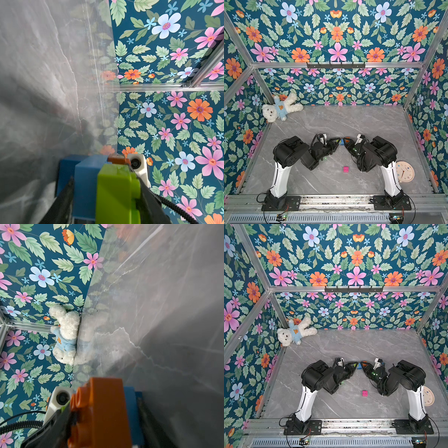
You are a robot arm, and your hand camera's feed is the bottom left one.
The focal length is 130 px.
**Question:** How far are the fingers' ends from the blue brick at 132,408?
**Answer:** About 22 millimetres straight-line.

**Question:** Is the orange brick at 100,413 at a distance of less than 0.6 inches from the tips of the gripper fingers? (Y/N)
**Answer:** N

